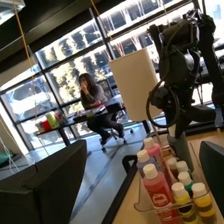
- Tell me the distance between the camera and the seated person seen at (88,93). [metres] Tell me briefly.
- About 2.93 m from the camera.
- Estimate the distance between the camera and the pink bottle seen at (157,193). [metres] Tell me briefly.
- Estimated at 0.43 m.
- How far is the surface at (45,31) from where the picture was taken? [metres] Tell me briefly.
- It's roughly 3.67 m from the lens.
